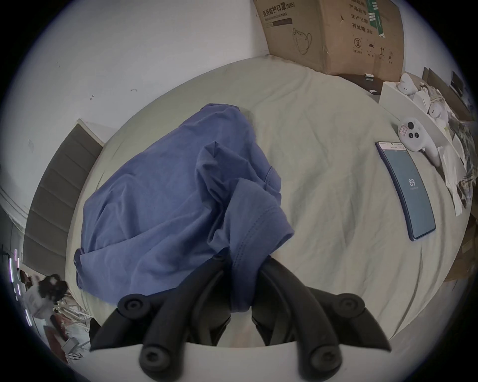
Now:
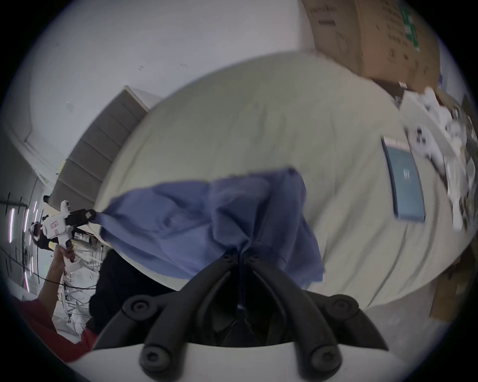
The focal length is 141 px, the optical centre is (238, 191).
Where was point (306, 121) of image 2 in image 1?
[285, 148]
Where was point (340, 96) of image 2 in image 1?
[317, 105]
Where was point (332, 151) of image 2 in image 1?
[330, 188]
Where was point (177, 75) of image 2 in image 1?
[130, 103]
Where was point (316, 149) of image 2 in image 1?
[309, 190]
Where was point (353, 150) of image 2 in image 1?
[354, 179]
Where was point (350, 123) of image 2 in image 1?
[340, 140]
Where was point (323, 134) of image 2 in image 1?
[313, 165]
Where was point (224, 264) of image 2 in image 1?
on the gripper
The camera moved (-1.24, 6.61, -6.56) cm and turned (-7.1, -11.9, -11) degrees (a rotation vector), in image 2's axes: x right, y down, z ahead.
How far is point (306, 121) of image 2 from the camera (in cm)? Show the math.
Same point in image 1: (285, 148)
Lens distortion: too large to triangulate
Depth by eye ~ 22.3 cm
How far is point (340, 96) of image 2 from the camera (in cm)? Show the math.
Same point in image 1: (317, 105)
Lens distortion: too large to triangulate
Depth by eye ~ 22.2 cm
